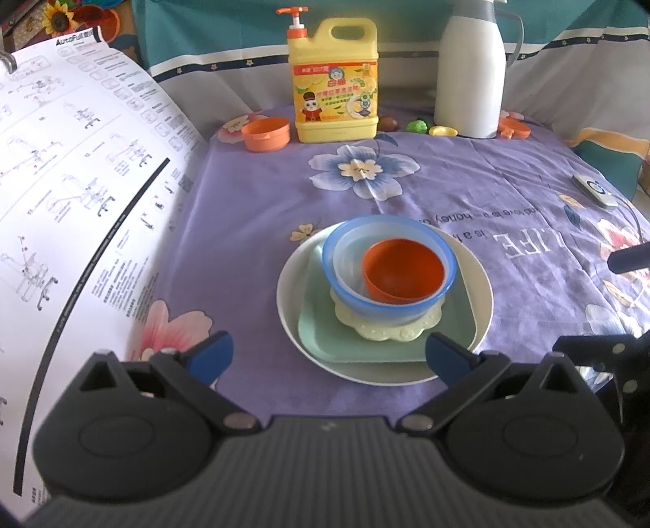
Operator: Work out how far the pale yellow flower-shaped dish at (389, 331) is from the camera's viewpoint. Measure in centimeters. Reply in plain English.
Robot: Roughly 23 centimeters from the viewpoint.
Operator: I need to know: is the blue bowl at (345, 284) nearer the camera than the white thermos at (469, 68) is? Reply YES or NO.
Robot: YES
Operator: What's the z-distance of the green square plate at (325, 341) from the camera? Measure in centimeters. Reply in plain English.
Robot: Looks like 23 centimeters.
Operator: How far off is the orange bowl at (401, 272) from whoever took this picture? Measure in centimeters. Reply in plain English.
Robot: Maybe 24 centimeters.
